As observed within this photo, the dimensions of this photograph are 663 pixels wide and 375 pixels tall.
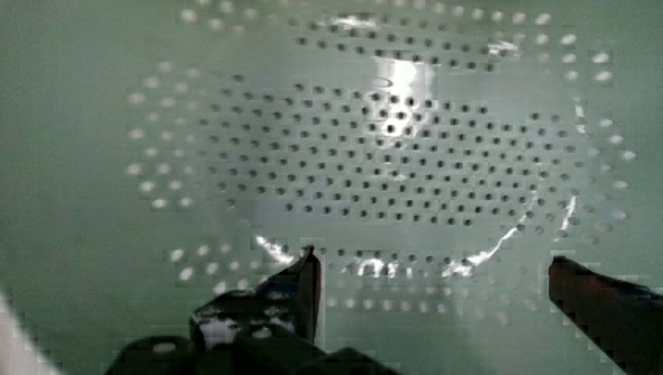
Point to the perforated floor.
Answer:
(374, 147)

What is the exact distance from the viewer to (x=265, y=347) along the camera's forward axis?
9.7cm

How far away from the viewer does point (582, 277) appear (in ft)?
0.49

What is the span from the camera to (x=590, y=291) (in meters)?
0.15

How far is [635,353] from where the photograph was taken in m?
0.12
